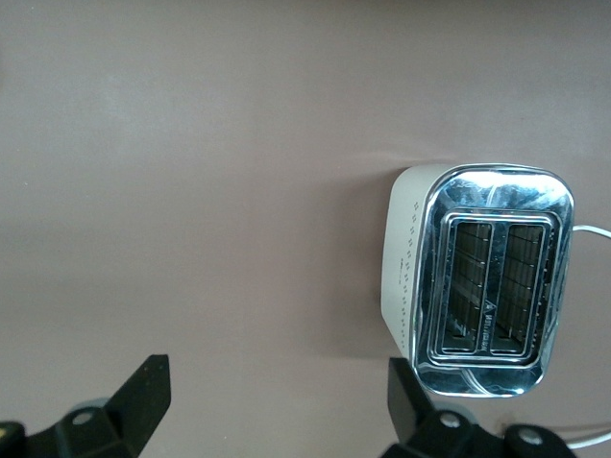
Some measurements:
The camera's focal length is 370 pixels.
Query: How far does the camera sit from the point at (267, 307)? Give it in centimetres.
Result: 56.3 cm.
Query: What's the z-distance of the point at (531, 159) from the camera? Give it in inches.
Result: 20.8 in.
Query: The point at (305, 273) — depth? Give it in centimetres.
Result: 55.4 cm.
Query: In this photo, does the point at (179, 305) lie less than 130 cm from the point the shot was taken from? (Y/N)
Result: Y.
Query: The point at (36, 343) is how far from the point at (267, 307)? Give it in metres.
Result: 0.364 m.
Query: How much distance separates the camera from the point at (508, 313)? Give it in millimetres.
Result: 415 mm.
